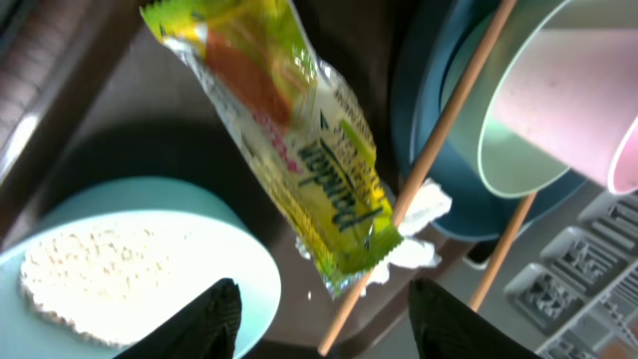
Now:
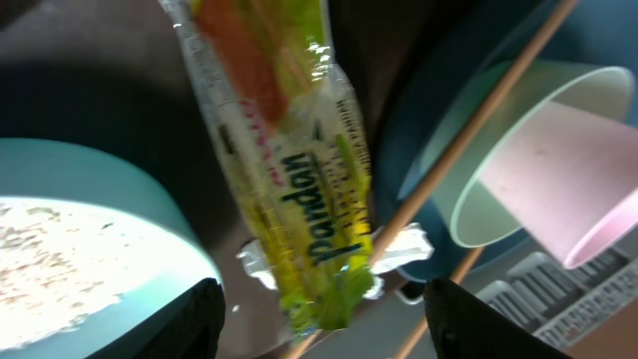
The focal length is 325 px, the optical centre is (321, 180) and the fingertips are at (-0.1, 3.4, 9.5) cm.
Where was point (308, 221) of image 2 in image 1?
[330, 196]
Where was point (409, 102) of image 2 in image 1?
[401, 74]
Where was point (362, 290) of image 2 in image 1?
[391, 246]
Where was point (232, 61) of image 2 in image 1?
[239, 85]
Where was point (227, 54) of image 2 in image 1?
[235, 81]
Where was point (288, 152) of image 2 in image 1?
[301, 144]
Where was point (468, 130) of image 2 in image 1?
[464, 83]
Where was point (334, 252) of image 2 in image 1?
[358, 218]
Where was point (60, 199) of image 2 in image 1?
[140, 211]
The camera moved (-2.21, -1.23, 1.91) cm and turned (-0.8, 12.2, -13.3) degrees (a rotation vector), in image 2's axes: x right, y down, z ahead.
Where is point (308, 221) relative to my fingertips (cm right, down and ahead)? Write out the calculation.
Match in image 1: (330, 196)
Lens distortion: small
Without the rotation = (330, 196) rotated by (0.8, -12.2, 13.3) degrees = (257, 185)
Disparity in x = 257 - 308 = -51 px
Pixels from centre = 257 - 321 = -64 px
Depth = (focal length * move right - pixels from centre * move ahead) / disparity = (325 * (-2.21) - (-64) * 1.91) / (-51) = (-718.25 - (-122.24)) / (-51) = -596.01 / (-51) = 11.7 cm
Right of the camera = (x - centre x) * depth / focal length = (308 - 321) * 11.7 / 325 = -0.5 cm
Down from the camera = (y - centre y) * depth / focal length = (221 - 180) * 11.7 / 325 = 1.5 cm
Offset = (right, down, depth) - fingertips = (-0.5, 1.5, 11.7) - (-0.1, 3.4, 9.5) = (-0.4, -1.9, 2.2) cm
Between the fingers? no
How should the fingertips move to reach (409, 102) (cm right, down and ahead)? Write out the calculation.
Match in image 1: (401, 74)
Lens distortion: small
Without the rotation = (401, 74) rotated by (0.8, -12.2, 13.3) degrees = (353, 86)
Disparity in x = 353 - 409 = -56 px
Pixels from centre = 353 - 321 = 32 px
Depth = (focal length * move right - pixels from centre * move ahead) / disparity = (325 * (-2.21) - 32 * 1.91) / (-56) = (-718.25 - 61.12) / (-56) = -779.37 / (-56) = 13.9 cm
Right of the camera = (x - centre x) * depth / focal length = (409 - 321) * 13.9 / 325 = 3.8 cm
Down from the camera = (y - centre y) * depth / focal length = (102 - 180) * 13.9 / 325 = -3.3 cm
Offset = (right, down, depth) - fingertips = (3.8, -3.3, 13.9) - (-0.1, 3.4, 9.5) = (3.9, -6.7, 4.4) cm
Between the fingers? no
